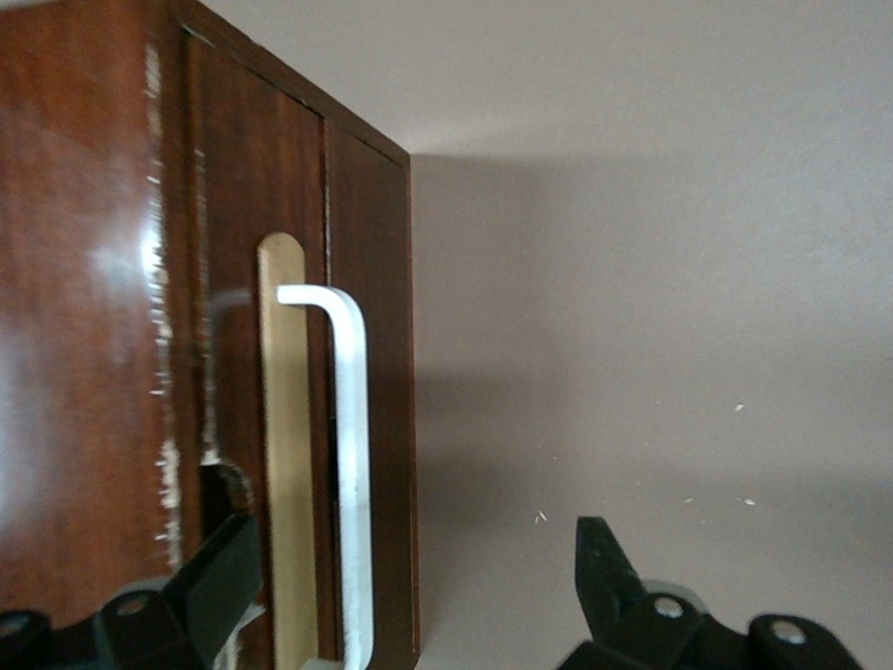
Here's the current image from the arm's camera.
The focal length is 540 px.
The arm's lateral step to align the jaws with the handle located at (349, 459) is 2.8 cm to the left.
The horizontal and vertical correction to target the drawer located at (300, 445) is 4.8 cm to the left and 1.7 cm up.
From the viewpoint of this photo, the handle located at (349, 459) is 20.2 cm away.
The along-axis distance from the fingertips to the drawer located at (300, 445) works out to 4.8 cm.
